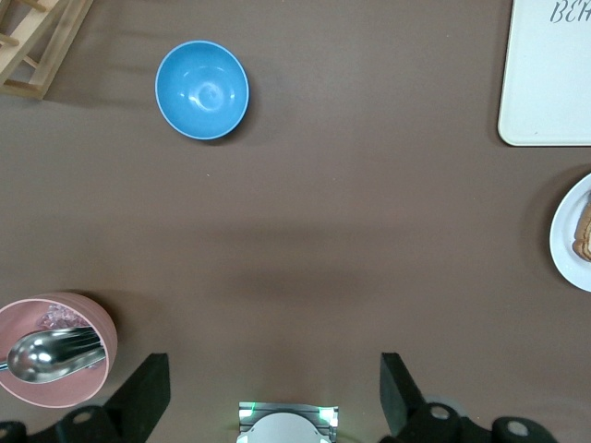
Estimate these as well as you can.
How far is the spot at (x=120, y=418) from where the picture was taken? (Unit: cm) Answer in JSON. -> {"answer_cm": 11.3}
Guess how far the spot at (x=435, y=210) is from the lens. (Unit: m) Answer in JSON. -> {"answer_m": 0.595}
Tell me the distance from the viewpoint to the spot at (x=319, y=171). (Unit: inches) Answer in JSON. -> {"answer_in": 22.9}
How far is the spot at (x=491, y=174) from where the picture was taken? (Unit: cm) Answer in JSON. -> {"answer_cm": 58.0}
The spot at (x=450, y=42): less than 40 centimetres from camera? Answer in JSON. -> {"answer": false}
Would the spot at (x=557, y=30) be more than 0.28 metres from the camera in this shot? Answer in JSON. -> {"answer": true}
